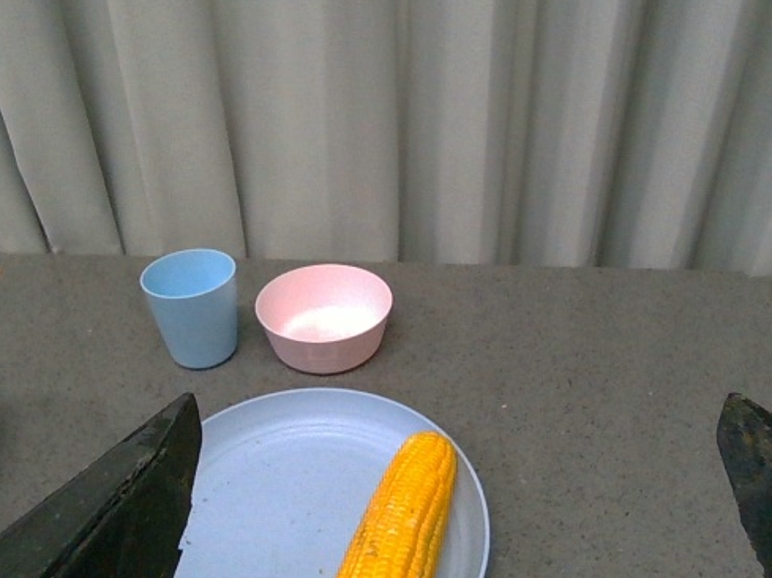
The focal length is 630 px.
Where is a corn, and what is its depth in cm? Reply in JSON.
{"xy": [392, 542], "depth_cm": 34.3}
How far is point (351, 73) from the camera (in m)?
0.596
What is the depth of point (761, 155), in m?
0.653
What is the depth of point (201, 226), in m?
0.693
